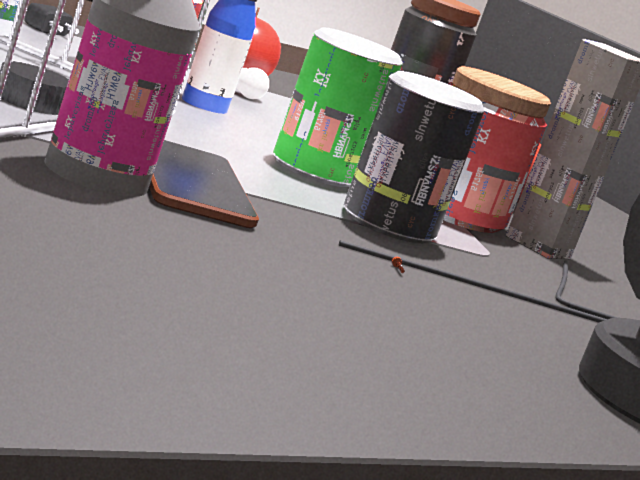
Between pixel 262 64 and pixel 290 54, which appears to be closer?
pixel 262 64

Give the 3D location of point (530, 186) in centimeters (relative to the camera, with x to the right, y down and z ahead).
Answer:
(17.1, -4.3, 122.6)

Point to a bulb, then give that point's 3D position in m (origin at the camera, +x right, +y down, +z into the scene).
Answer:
(253,83), at (-0.062, -0.145, 1.404)

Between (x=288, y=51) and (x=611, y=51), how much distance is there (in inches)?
215.08

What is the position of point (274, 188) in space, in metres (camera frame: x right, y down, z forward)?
(-0.034, -0.038, 1.121)

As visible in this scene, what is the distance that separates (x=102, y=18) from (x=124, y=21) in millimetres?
17

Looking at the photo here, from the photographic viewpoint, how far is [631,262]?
0.913 meters

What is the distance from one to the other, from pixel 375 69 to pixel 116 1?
28.5cm

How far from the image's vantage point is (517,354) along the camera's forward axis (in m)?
0.935

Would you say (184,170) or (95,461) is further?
(184,170)

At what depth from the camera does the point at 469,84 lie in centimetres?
119.2

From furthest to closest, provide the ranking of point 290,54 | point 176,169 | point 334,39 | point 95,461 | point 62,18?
point 290,54, point 62,18, point 334,39, point 176,169, point 95,461

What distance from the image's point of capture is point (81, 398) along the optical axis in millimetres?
652

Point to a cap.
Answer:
(24, 86)

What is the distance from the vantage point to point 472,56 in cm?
178.7

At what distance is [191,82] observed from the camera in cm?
130.5

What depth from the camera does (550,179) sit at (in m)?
1.214

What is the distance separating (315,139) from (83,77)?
0.270 metres

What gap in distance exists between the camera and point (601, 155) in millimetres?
1204
